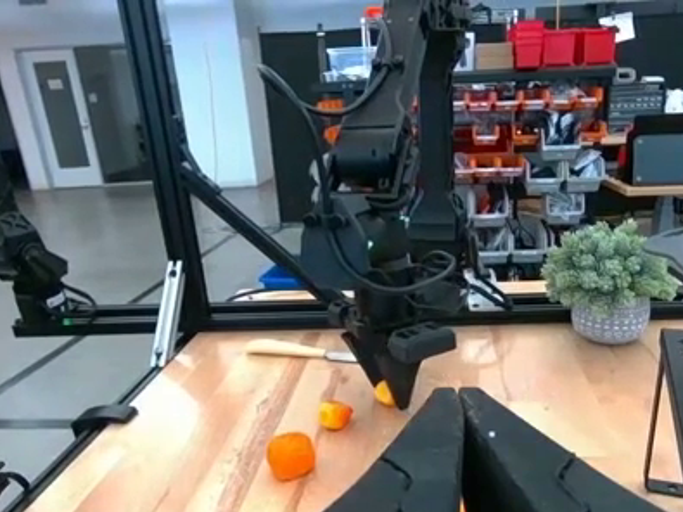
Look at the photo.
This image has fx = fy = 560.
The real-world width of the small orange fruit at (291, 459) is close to 38 millimeters.
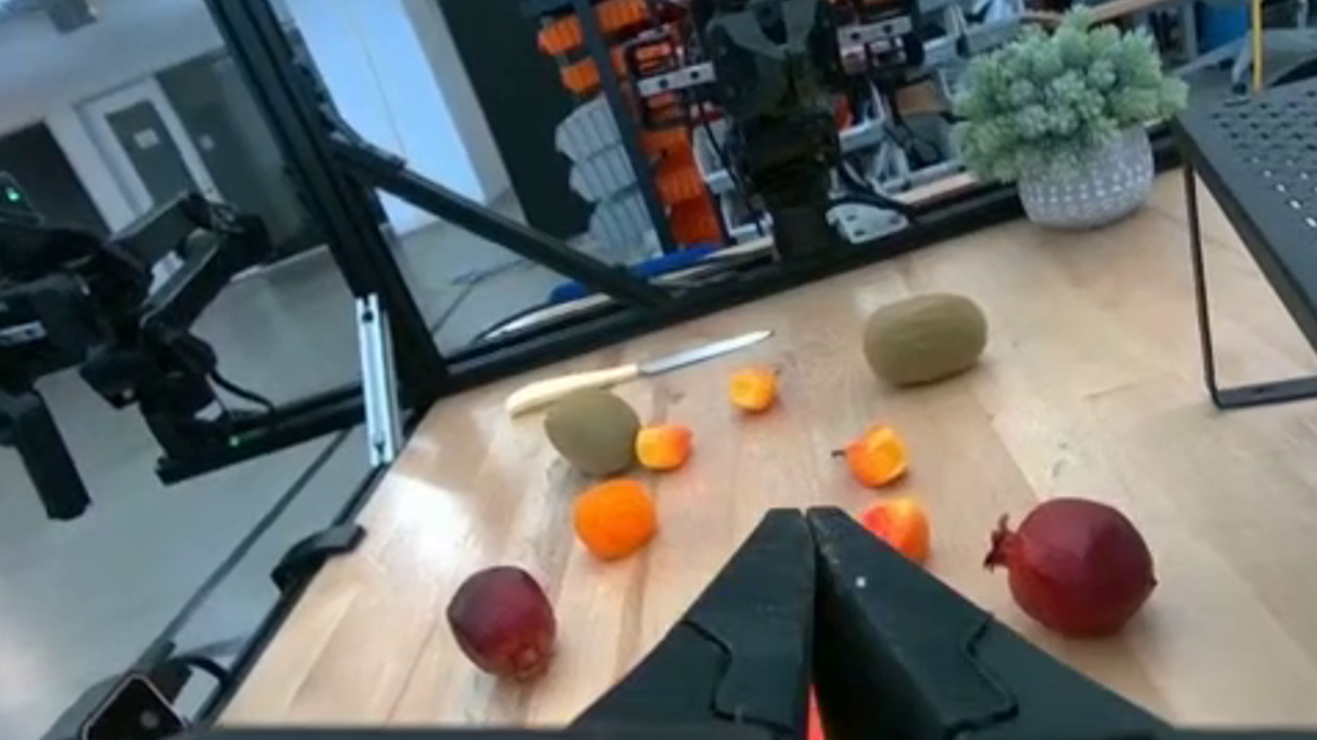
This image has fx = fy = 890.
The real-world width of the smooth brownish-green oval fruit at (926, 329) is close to 68 millimeters.
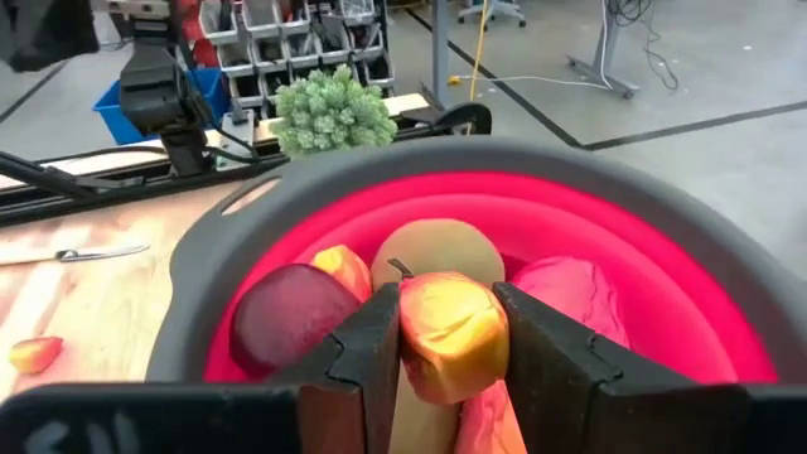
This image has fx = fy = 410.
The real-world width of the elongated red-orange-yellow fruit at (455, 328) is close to 23 millimeters.
